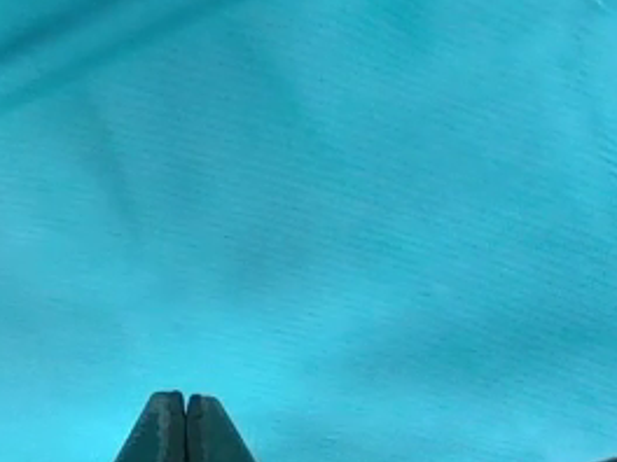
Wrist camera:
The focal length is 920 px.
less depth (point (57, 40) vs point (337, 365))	point (57, 40)
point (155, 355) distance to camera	172 millimeters
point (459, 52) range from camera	161 millimeters
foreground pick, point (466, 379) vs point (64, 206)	point (64, 206)
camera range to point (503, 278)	178 millimeters
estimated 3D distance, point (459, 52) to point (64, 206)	72 millimeters
